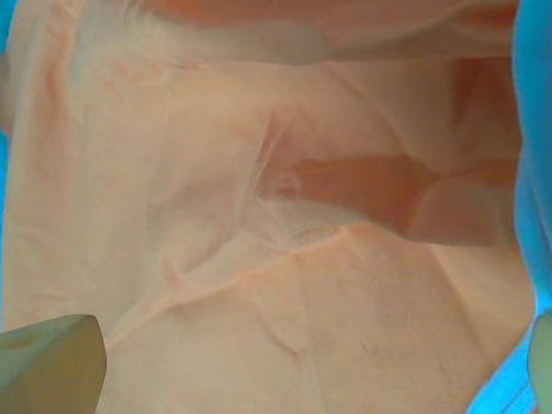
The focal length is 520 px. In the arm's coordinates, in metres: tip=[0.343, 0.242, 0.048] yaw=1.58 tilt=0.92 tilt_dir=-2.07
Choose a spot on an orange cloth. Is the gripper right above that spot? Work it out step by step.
Orange cloth: at (248, 90)
Spot straight below the gripper: (444, 294)
Offset right in the image: about -0.071 m
Offset up in the image: about 0.049 m
Image right, in the arm's axes = (cos(yaw), sin(yaw)) = (cos(1.58), sin(1.58)) = (-0.009, 1.000)
Image up, in the arm's axes = (-sin(yaw), cos(yaw)) = (-1.000, -0.009)
Move = offset right * image right + offset up * image up = -0.071 * (-0.009, 1.000) + 0.049 * (-1.000, -0.009) = (-0.048, -0.071) m
New position = tip + move = (0.343, 0.242) + (-0.048, -0.071) = (0.295, 0.171) m
Distance to move = sqrt((-0.048)^2 + (-0.071)^2) = 0.086 m
Lined up (within 0.02 m)? 0.086 >= 0.02, so no
